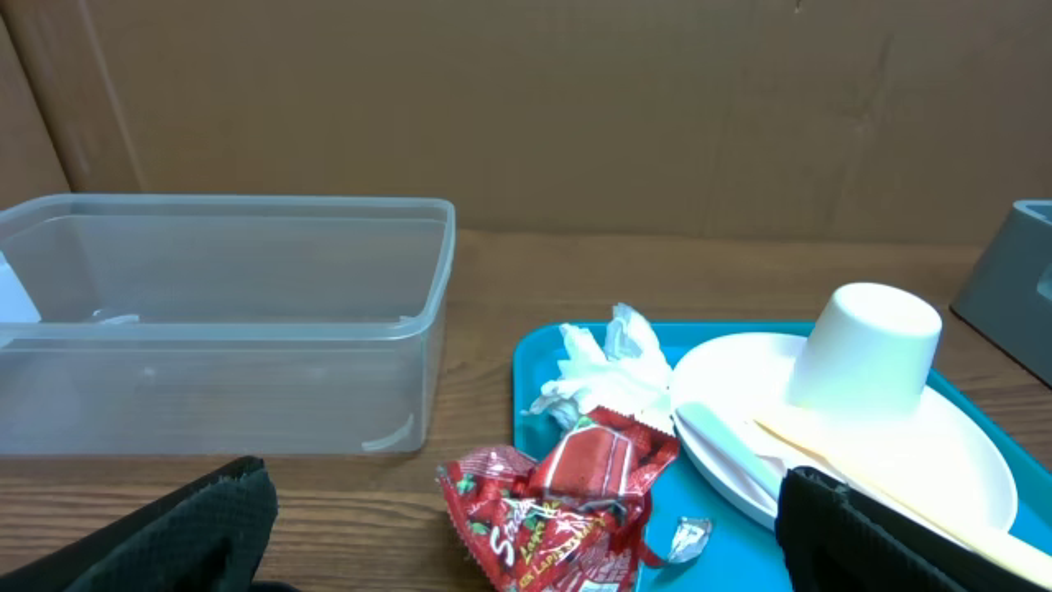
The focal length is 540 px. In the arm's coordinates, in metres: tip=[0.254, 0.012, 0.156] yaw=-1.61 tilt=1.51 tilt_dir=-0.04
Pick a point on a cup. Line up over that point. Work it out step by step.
Cup: pixel (863, 362)
Where the gripper would land: below the picture
Gap right in the picture ≈ 0.201 m
Gap up in the picture ≈ 0.184 m
Picture right, in the arm's axes = (cos(yaw), sin(yaw)) = (cos(-1.61), sin(-1.61)) = (-0.039, -0.999)
Picture up, in the arm's axes = (-sin(yaw), cos(yaw)) = (0.999, -0.039)
Move = gap right · picture right + gap up · picture up = 0.201 · (-0.039, -0.999) + 0.184 · (0.999, -0.039) = (0.176, -0.208) m
Target = tip + move = (0.254, 0.012) + (0.176, -0.208) = (0.430, -0.196) m
Distance to move = √(0.176² + (-0.208)²) = 0.272 m
Lined up to begin with (within 0.02 m)? 0.272 ≥ 0.02, so no
